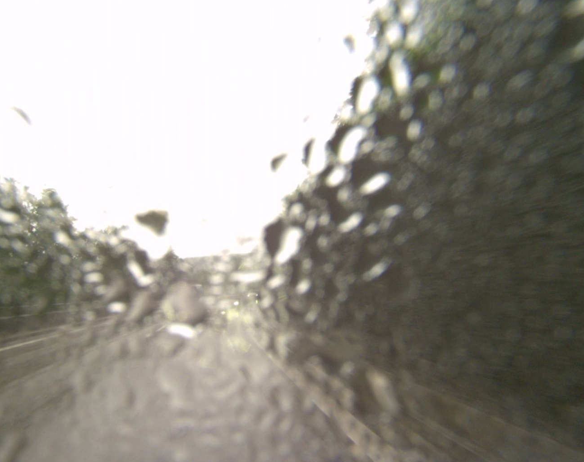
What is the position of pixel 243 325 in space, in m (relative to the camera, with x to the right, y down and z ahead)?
(-2.52, 4.70, 20.19)

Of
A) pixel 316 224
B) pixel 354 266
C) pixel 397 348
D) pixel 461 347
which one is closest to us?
pixel 461 347

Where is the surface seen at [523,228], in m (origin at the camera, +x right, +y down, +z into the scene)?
(2.43, 0.04, 5.31)

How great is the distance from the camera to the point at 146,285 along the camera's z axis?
202 ft

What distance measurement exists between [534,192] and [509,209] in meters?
0.32

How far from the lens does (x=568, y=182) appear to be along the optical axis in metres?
4.97

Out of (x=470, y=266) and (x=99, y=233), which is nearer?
(x=470, y=266)

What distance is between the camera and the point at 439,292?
6.39 metres

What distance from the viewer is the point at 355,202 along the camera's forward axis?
1210cm

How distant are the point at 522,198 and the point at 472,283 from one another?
3.58 ft

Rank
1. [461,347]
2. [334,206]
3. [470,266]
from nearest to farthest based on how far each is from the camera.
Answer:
1. [461,347]
2. [470,266]
3. [334,206]

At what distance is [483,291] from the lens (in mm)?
5599

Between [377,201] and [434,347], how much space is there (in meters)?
4.88

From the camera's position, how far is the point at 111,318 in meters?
25.0

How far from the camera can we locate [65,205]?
45978 mm

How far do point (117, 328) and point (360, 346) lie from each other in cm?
1434

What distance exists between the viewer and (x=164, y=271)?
6229 centimetres

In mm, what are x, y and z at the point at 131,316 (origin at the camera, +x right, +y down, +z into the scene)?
(-12467, 6393, 29301)

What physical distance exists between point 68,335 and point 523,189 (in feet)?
54.6

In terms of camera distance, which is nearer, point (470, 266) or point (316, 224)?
point (470, 266)

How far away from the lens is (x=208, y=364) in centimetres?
895

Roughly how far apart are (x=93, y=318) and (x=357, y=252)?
63.5 feet
